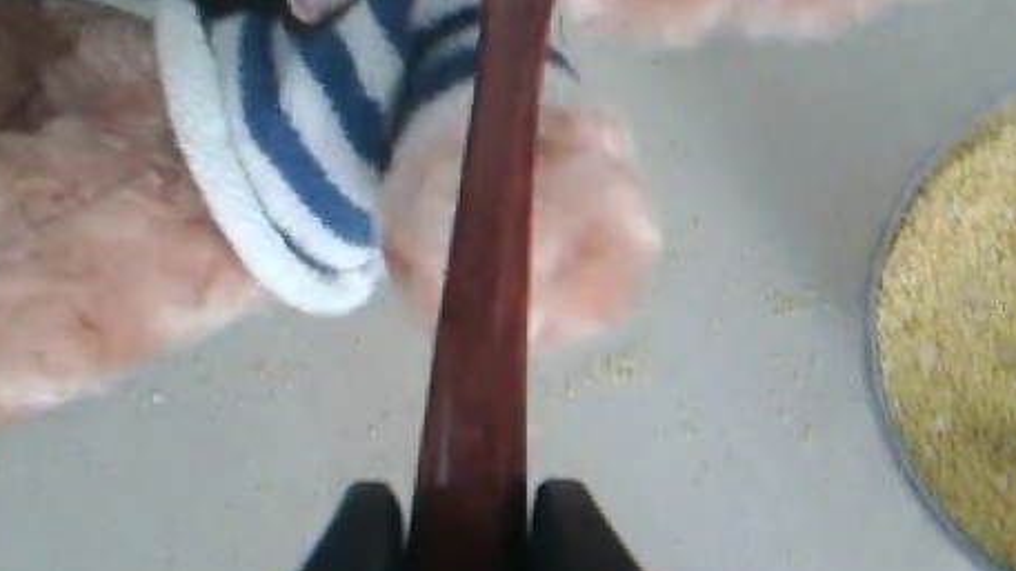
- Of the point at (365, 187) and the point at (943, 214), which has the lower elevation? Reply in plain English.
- The point at (943, 214) is lower.
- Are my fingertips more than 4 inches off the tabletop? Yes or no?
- Yes.
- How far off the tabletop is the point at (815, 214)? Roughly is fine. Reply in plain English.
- Its height is 0 inches.
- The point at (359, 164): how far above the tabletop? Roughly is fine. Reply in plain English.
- It's 6 inches up.
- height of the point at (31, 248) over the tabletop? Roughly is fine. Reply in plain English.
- Its height is 7 inches.
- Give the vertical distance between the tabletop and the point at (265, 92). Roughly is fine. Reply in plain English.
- Its height is 7 inches.
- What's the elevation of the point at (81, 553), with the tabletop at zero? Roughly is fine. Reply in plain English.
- It's 0 inches up.
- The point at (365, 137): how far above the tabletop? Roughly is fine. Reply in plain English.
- Its height is 6 inches.
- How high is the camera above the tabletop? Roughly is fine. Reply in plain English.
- It's 14 inches up.
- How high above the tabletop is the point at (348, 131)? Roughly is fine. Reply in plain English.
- Its height is 6 inches.
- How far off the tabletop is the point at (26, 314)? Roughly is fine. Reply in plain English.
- Its height is 7 inches.
